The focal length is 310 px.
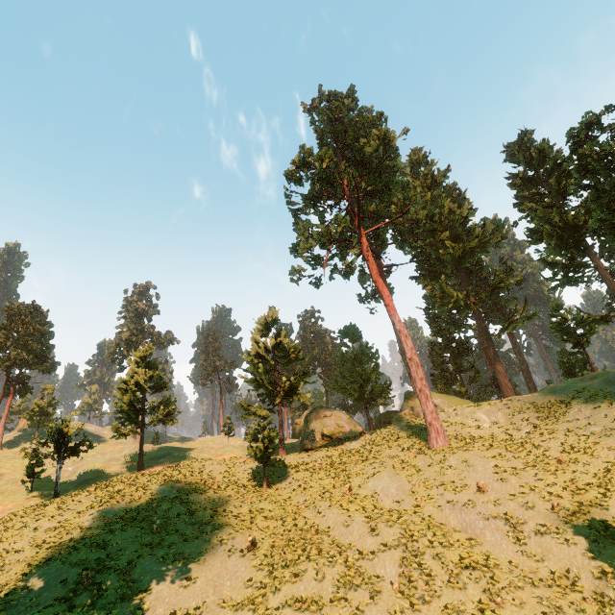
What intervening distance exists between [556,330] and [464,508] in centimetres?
2880

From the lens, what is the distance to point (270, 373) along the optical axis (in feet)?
114

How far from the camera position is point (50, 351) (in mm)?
54312

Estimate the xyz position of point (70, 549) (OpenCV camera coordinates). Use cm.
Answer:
(-1432, 1461, 1859)

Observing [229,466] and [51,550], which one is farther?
[229,466]

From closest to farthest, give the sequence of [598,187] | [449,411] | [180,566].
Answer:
[180,566], [598,187], [449,411]

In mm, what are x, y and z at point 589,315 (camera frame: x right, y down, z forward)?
(37003, 1072, 40344)

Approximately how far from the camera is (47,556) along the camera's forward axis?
719 inches

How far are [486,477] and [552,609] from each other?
8229mm

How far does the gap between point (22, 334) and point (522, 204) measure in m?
84.0

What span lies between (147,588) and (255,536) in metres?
5.57

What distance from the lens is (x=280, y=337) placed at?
116ft

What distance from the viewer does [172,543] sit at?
58.8 ft

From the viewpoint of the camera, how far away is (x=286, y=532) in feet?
60.4

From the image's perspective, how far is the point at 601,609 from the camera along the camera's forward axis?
12867mm

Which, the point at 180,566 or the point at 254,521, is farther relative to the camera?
the point at 254,521

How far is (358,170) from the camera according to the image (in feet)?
126

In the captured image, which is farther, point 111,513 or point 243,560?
point 111,513

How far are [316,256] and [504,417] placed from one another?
24347 millimetres

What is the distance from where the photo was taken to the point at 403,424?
33625 mm

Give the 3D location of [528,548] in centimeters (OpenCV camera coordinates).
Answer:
(1158, 1259, 1608)

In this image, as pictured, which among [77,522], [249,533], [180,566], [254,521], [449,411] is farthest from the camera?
[449,411]

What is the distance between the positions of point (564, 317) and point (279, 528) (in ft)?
125
